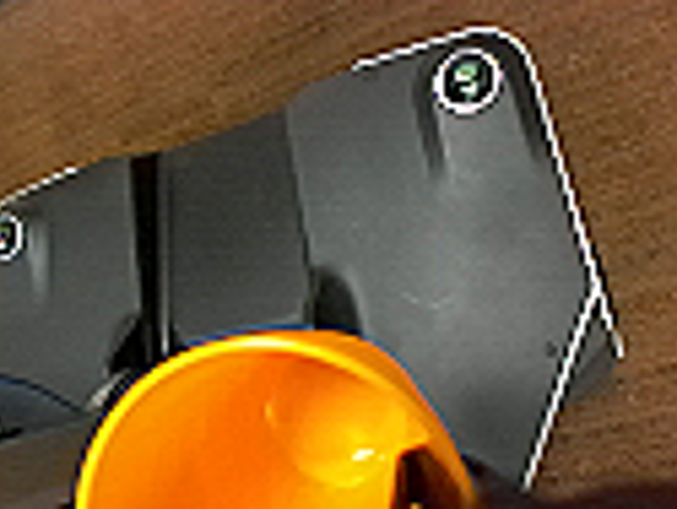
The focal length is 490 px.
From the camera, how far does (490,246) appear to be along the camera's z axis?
39.8cm

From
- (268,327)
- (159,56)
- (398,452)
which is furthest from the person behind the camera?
(159,56)

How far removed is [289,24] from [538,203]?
508mm

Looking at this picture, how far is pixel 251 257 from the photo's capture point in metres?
0.511

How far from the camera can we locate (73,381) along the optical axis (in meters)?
0.530

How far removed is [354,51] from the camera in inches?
26.63

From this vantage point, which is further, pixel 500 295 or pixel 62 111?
pixel 62 111

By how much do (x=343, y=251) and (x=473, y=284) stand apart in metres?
0.118

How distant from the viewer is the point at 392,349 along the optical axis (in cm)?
40.9

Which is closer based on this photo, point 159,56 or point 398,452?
point 398,452

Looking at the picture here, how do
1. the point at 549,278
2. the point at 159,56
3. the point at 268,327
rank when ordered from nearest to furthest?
the point at 549,278 → the point at 268,327 → the point at 159,56

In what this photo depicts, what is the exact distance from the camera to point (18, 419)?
0.553 m

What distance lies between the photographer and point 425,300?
41.0 cm

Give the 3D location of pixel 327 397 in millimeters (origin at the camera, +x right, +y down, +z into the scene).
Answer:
(-4, 50, 171)

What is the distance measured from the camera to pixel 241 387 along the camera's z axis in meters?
0.158

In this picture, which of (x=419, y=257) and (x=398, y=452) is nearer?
(x=398, y=452)

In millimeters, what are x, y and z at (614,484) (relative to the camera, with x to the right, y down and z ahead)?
(328, 274, 564)

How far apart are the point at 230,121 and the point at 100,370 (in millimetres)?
385

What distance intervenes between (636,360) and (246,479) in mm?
387

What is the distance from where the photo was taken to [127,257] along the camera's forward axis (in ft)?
1.734

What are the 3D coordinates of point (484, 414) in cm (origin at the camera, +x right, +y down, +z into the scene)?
(11.5, 12.5, 37.7)

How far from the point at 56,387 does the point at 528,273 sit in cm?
49.4

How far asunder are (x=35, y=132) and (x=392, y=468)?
95.8 centimetres
